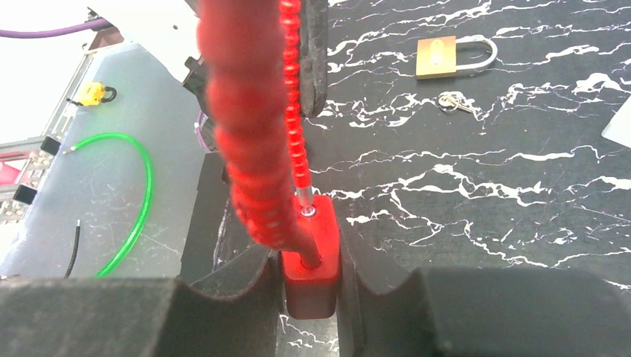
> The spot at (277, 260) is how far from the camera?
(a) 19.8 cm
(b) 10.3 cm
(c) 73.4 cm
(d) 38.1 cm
(b) 10.3 cm
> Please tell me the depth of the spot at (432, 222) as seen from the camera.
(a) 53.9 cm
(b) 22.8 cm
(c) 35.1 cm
(c) 35.1 cm
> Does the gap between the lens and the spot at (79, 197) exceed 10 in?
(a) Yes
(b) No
(a) Yes
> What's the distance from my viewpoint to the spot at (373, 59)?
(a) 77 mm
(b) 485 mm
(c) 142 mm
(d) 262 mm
(b) 485 mm
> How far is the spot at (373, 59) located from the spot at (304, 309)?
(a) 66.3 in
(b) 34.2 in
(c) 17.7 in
(c) 17.7 in
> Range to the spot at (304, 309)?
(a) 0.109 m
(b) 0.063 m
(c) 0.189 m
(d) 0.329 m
(a) 0.109 m
